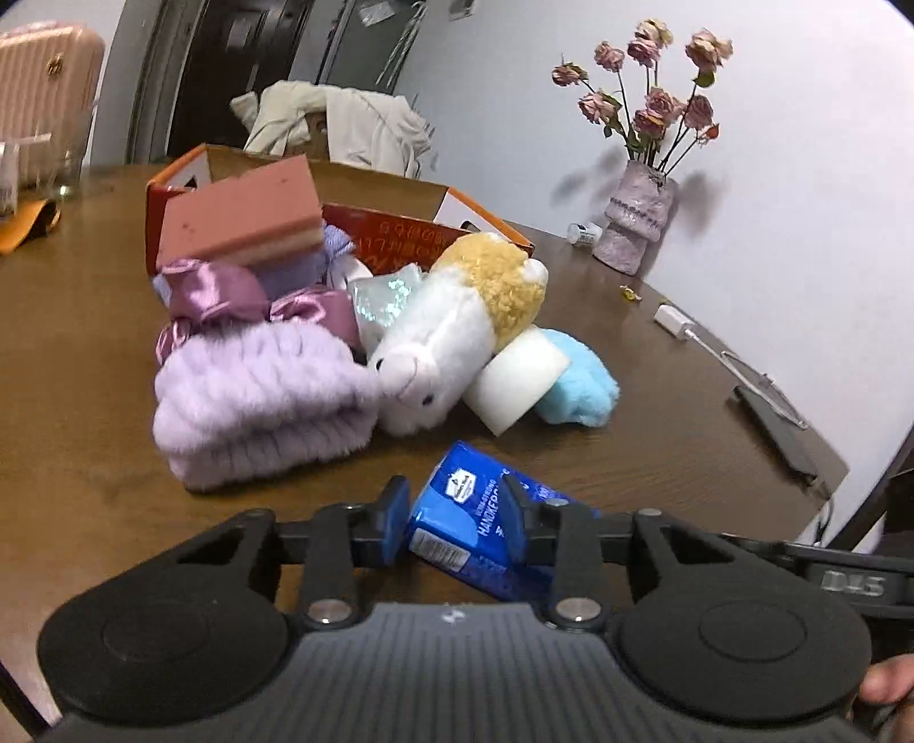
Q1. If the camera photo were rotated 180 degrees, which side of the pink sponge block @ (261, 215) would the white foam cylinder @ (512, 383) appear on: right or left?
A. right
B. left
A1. B.

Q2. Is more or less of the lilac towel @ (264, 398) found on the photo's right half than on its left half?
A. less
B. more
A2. A.

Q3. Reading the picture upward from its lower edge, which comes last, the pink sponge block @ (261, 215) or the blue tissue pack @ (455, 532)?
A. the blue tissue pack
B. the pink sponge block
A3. B.

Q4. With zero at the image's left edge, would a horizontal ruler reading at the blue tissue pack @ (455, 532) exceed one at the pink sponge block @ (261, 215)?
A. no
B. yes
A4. B.

